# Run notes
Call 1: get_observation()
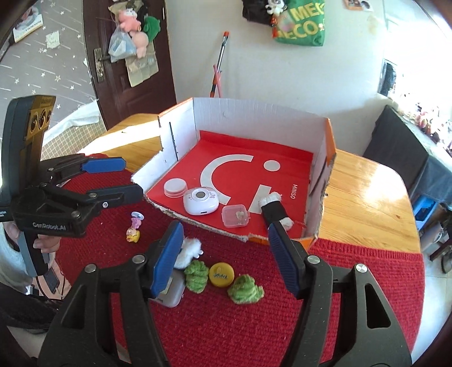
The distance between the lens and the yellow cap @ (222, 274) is 18.0 centimetres.
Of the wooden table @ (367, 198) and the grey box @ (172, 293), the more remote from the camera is the wooden table.
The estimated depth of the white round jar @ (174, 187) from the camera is 27.3 centimetres.
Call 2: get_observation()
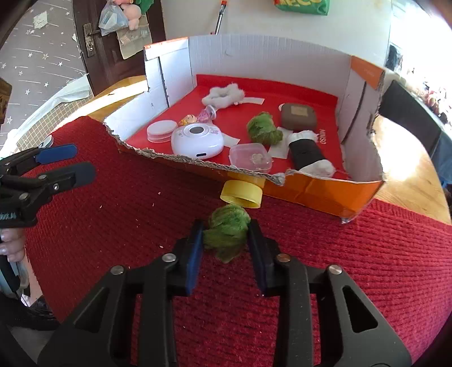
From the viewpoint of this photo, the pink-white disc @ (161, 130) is 19.3 centimetres away.
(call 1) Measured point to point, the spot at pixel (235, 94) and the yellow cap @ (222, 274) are 109.3 centimetres apart.
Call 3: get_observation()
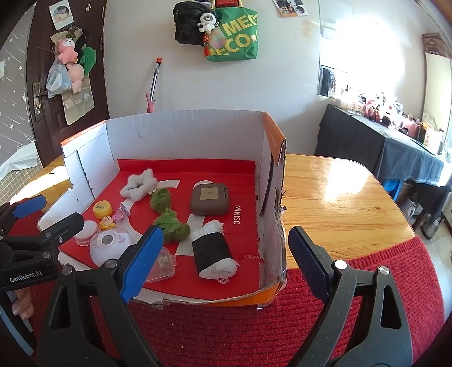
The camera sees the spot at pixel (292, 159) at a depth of 34.6 centimetres.
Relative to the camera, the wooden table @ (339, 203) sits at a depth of 23.0 centimetres.
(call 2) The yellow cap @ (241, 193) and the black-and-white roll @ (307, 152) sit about 7.2 centimetres from each other.
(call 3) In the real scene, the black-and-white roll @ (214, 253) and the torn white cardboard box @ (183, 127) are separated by 18.6 centimetres, point to point.
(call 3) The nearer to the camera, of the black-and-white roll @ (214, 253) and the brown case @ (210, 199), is the black-and-white roll.
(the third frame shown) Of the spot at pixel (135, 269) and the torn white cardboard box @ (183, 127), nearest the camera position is the spot at pixel (135, 269).
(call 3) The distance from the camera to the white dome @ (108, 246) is 13.6 centimetres.
